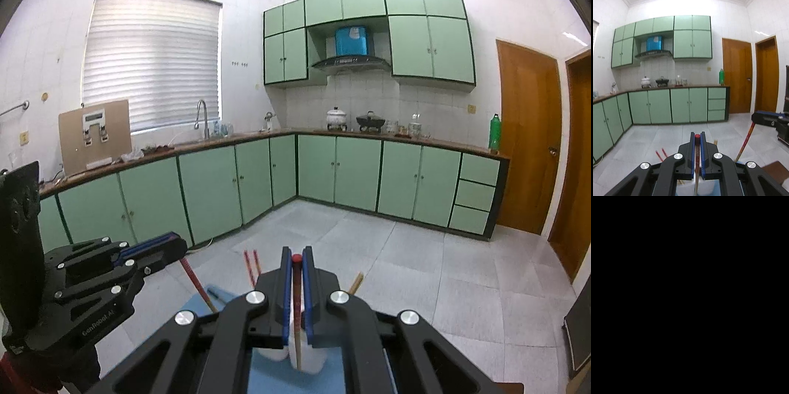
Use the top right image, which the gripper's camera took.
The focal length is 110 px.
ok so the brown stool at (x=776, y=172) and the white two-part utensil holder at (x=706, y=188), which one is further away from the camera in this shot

The brown stool

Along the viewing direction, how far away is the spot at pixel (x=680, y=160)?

7.0 cm

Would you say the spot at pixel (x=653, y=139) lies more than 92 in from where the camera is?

Nope

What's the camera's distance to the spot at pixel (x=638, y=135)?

169.8 cm

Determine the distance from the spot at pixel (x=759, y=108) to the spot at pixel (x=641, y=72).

322.4 cm

